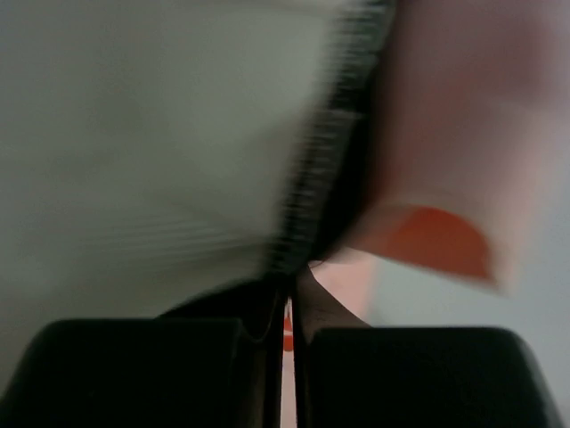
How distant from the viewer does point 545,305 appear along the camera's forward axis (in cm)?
37.9

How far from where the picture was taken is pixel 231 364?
0.037 meters

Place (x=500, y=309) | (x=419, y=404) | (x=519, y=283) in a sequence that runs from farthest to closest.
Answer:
(x=500, y=309) → (x=519, y=283) → (x=419, y=404)

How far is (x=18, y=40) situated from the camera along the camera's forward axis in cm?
18.1

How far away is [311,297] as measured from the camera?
0.317ft

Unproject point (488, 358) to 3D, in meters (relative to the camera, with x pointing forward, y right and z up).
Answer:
(0.033, 0.019, -0.013)

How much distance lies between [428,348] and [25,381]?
38 millimetres

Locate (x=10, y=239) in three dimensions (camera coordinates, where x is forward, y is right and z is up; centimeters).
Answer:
(18.8, -15.2, -1.3)

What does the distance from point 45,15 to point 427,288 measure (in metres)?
0.455

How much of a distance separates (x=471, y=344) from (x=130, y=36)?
223mm

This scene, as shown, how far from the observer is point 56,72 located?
0.187 meters

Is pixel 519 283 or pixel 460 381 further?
pixel 519 283

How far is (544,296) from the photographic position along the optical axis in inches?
14.52

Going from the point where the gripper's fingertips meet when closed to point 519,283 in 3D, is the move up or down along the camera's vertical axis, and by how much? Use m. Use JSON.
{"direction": "down", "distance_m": 0.055}

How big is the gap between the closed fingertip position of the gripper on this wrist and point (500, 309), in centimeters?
38.6

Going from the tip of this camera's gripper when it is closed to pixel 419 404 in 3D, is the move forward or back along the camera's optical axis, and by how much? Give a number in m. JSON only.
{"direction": "back", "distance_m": 0.119}

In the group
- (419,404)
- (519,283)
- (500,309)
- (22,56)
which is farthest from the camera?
(500,309)

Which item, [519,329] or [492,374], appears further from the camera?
[519,329]

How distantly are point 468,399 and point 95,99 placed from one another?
0.220 m

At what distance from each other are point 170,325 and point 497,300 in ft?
1.532

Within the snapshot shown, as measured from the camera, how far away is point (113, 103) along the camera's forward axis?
0.641 feet

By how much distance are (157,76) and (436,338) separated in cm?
20.9

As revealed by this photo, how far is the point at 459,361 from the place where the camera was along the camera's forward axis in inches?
1.28

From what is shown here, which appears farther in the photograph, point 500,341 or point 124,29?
point 124,29

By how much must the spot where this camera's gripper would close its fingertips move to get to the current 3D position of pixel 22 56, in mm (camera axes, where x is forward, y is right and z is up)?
(32, -139, 102)

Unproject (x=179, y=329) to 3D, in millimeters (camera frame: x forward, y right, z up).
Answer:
(36, -11, -12)

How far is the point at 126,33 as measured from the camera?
19.2cm
